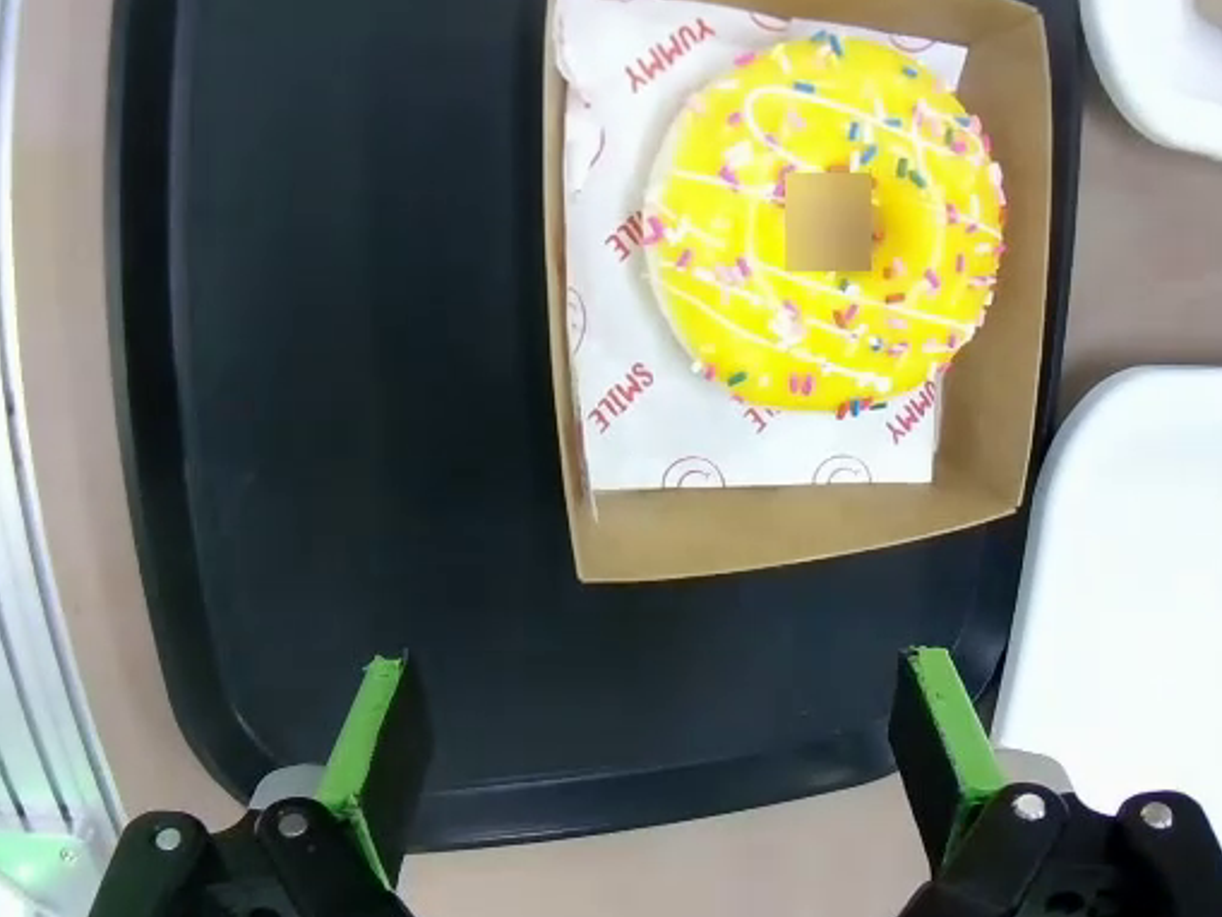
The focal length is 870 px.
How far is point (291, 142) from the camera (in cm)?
18.9
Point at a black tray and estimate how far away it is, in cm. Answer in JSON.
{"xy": [334, 286], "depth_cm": 20.0}
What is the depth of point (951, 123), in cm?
19.9
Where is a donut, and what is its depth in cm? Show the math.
Position in the image: (822, 250)
Opposite edges: (801, 409), (845, 40)
Apparent span = sqrt((845 - 801)**2 + (409 - 40)**2) = 372 px
True span ~ 9.0 cm
Distance from the camera = focal length * true span / apparent span = 870 * 9.0 / 372 = 21.0 cm
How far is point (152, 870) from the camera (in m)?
0.072
